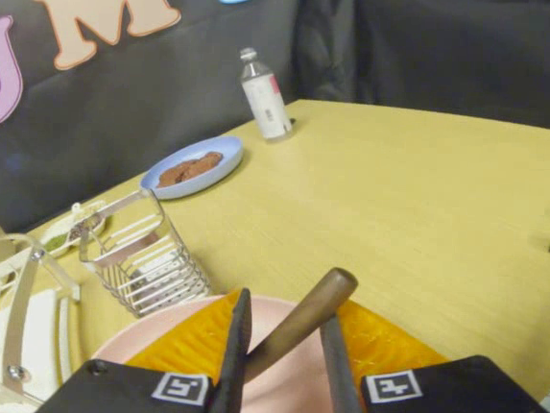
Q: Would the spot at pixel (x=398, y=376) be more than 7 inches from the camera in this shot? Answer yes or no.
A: no
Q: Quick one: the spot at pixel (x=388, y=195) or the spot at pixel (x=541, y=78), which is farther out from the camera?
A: the spot at pixel (x=541, y=78)
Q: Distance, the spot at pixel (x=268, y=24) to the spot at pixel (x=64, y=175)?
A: 31.5 inches
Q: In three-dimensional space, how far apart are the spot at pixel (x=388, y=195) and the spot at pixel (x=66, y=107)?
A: 31.9 inches
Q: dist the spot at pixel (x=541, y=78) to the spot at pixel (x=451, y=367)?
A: 36.6 inches
